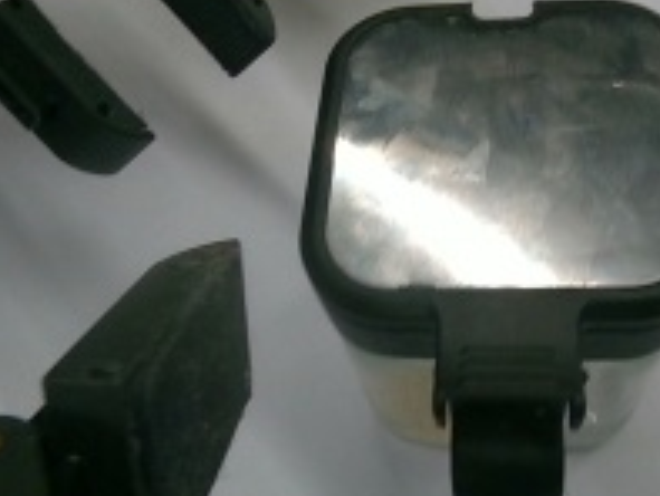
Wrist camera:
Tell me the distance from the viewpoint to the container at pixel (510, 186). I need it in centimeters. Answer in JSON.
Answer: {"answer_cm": 12.6}
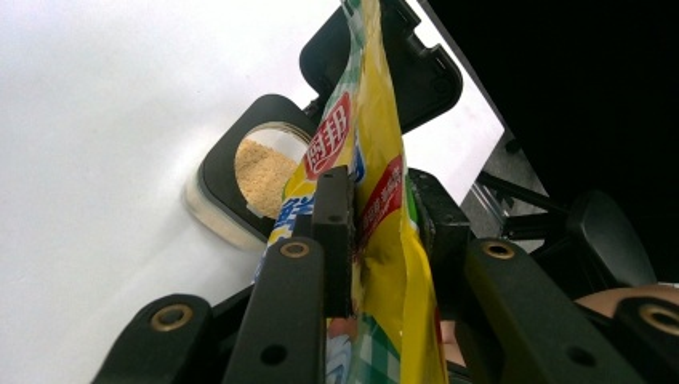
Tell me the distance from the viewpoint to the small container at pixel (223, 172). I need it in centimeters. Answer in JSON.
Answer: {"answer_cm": 17.8}
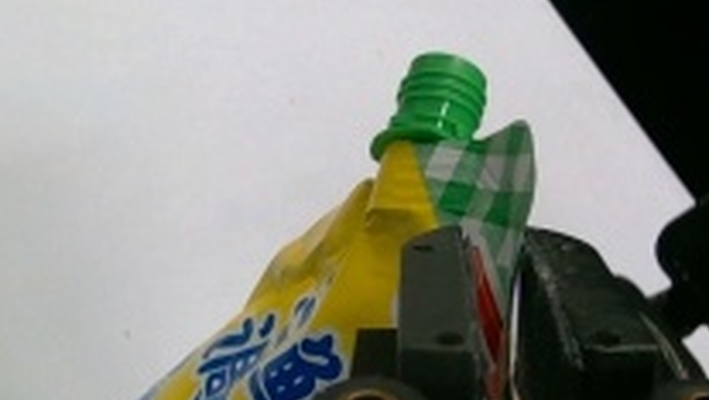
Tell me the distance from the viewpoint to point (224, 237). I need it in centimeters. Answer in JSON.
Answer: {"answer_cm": 32.0}
